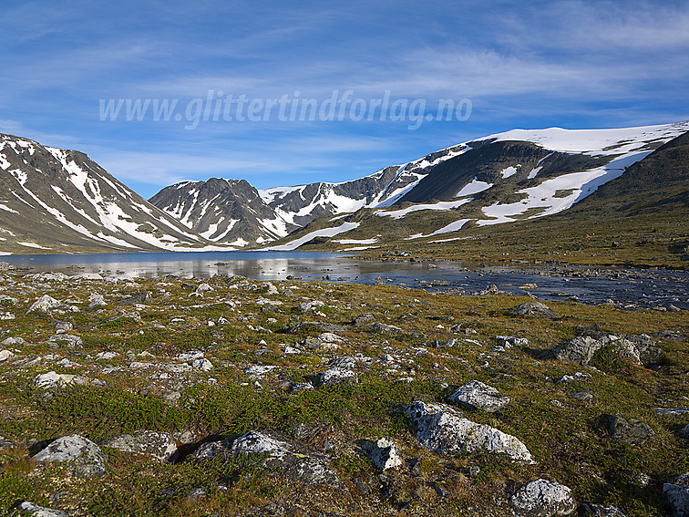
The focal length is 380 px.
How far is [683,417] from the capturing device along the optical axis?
41.9 ft

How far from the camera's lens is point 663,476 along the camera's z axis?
9876mm

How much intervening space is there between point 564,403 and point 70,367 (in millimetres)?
19065

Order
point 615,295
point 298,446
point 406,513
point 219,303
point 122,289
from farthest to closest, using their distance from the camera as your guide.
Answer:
1. point 615,295
2. point 122,289
3. point 219,303
4. point 298,446
5. point 406,513

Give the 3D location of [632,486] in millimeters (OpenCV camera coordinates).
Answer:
(7540, 5984, 9604)

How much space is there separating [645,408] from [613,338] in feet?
26.2

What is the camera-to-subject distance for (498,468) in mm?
10327

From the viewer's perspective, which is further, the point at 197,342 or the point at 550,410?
the point at 197,342

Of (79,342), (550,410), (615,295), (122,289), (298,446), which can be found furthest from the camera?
(615,295)

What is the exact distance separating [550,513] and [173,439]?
34.1 feet

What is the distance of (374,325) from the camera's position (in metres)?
26.3

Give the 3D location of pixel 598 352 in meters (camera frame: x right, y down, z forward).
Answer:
(13.99, 5.20, 20.25)

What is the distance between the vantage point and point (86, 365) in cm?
1556

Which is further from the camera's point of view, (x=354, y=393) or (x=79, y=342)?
(x=79, y=342)

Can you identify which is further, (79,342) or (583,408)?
(79,342)

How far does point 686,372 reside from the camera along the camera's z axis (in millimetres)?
18675

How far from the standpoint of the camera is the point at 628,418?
12517 millimetres

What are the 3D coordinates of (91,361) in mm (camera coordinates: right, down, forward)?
(-10568, 4337, 16038)

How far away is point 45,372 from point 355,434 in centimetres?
1147

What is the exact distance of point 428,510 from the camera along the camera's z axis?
8.90 metres

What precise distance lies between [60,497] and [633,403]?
18.6 m

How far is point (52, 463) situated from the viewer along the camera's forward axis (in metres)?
9.02

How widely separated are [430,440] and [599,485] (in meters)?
4.50
